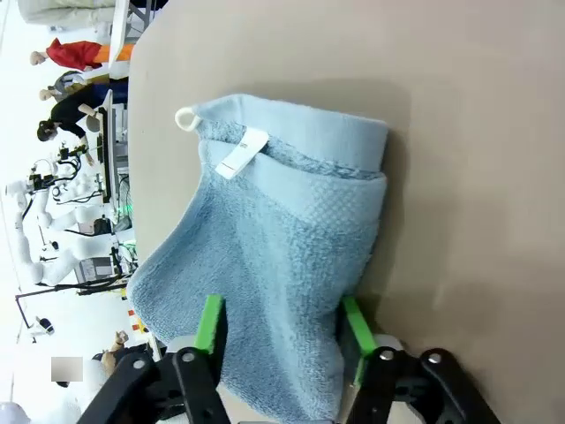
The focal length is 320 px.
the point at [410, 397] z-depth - 4 inches
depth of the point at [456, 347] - 4 inches
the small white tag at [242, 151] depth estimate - 7 inches
